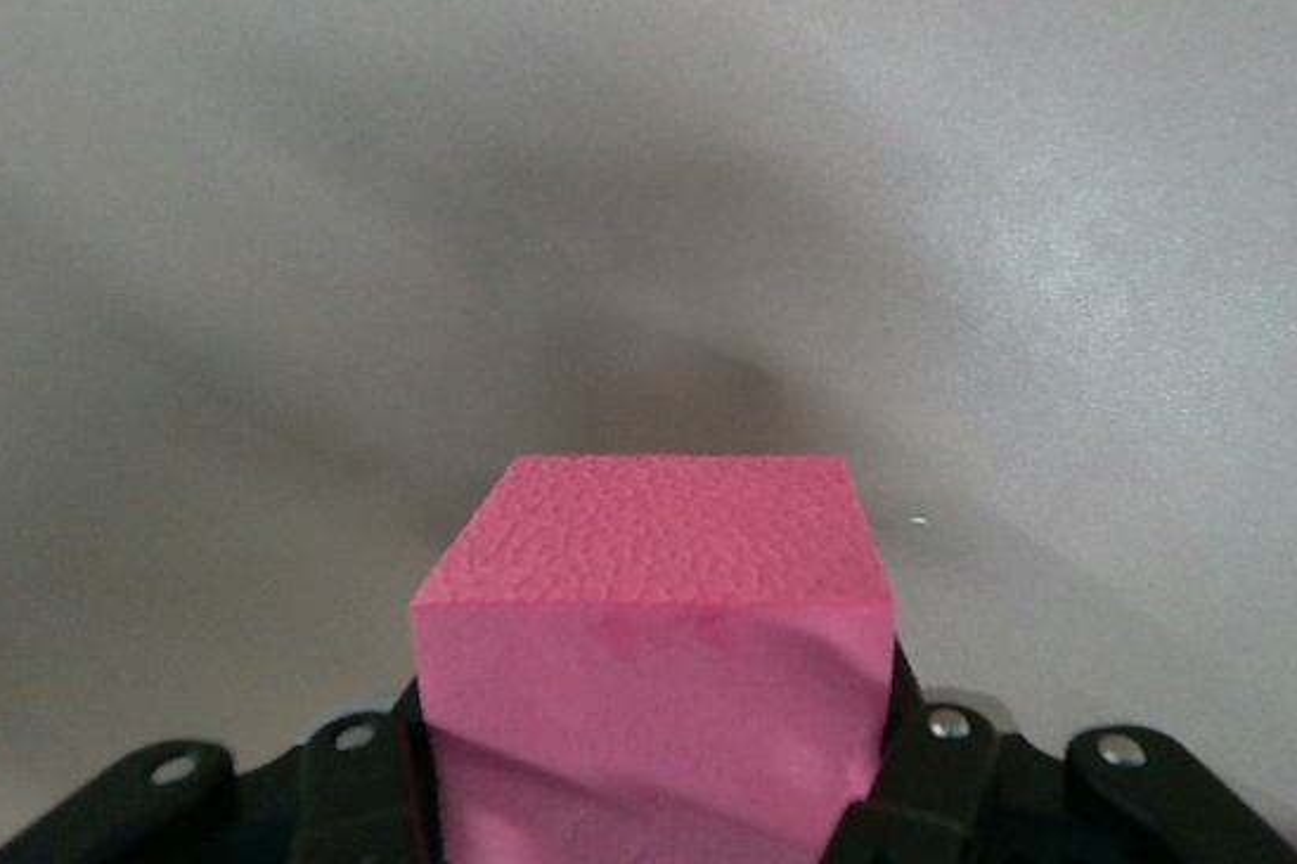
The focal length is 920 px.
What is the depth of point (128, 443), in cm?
24.2
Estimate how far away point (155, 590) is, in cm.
24.6
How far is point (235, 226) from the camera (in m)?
0.231
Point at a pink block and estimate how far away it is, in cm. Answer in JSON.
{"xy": [654, 637], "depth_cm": 11.1}
